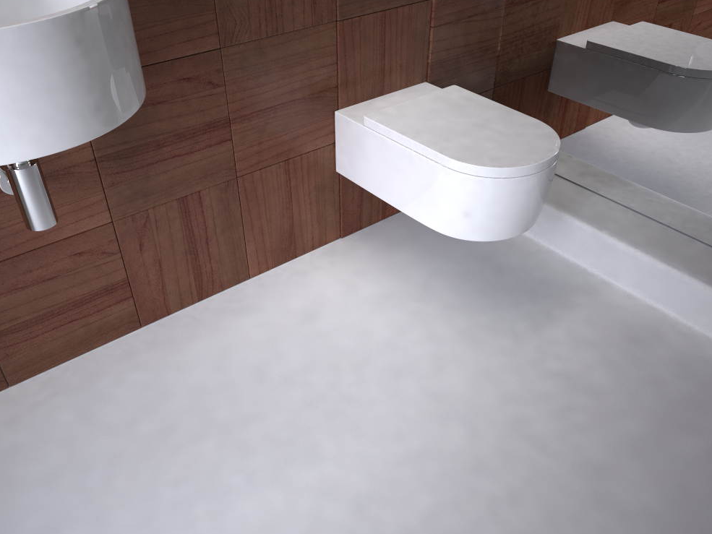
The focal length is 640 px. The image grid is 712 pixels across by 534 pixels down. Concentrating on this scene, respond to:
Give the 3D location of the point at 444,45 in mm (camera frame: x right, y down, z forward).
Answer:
(248, -621, 1801)

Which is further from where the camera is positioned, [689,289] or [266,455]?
[689,289]

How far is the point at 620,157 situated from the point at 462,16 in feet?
1.94

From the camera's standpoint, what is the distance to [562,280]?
5.79 ft

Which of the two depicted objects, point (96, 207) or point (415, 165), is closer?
point (96, 207)

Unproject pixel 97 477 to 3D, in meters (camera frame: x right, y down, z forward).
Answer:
(-0.51, 0.42, 1.27)

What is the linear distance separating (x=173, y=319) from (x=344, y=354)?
0.45m

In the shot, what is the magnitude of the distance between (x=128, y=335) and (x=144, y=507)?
50 cm

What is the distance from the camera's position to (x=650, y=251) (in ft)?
5.45

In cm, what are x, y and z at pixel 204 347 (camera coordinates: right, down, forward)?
(-37, 20, 155)

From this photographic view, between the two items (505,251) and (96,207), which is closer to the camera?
(96,207)

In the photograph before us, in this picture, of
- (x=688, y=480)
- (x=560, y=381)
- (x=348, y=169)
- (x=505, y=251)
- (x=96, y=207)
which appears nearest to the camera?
(x=688, y=480)

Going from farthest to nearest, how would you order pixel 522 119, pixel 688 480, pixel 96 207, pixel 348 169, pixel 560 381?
pixel 348 169 > pixel 522 119 > pixel 560 381 > pixel 96 207 > pixel 688 480

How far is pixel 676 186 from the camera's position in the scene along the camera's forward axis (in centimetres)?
168

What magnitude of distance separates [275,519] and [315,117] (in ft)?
3.17

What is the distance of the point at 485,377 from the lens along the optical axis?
1478 mm

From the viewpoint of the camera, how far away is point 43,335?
56.8 inches

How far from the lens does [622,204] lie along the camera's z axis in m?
1.84

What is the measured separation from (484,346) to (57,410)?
0.99m

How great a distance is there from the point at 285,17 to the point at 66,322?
0.85 metres

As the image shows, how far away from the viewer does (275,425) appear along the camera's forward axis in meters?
1.37

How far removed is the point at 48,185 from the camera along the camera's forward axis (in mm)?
1288

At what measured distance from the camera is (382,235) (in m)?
1.94
